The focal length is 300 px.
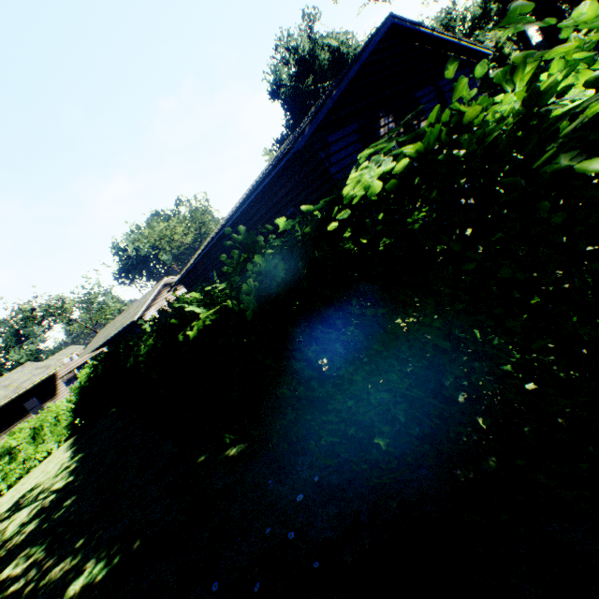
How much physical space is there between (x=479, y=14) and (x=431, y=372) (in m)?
82.7

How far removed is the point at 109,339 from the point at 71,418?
18813 millimetres

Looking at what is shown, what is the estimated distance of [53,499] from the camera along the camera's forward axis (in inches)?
399

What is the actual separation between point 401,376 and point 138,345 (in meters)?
5.31

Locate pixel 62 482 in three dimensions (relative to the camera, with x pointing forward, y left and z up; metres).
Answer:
(11.30, 8.96, -6.91)

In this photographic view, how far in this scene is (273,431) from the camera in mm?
4246

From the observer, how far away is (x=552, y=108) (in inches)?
44.6

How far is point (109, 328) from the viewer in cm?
4072

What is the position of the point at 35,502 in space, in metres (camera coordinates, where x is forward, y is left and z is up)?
(11.16, 9.85, -7.55)

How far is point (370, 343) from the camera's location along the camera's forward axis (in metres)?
2.31

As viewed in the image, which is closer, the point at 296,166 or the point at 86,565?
the point at 86,565

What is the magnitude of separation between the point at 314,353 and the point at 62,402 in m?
22.7

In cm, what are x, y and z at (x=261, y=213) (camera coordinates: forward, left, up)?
(1121, 142, 321)

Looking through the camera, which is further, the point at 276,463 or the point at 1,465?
the point at 1,465

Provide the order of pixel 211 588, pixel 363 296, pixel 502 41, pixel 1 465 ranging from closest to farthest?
pixel 363 296
pixel 211 588
pixel 1 465
pixel 502 41

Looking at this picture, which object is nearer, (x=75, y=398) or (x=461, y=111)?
(x=461, y=111)

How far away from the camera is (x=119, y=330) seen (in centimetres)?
3334

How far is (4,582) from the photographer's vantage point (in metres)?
6.93

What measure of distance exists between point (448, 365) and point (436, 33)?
13.6 metres

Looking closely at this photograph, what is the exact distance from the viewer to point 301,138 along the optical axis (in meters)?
6.91

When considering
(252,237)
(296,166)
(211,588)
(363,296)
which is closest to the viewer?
(363,296)

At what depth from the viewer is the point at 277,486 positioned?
14.5 feet

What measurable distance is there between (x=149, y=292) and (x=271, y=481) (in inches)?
1475
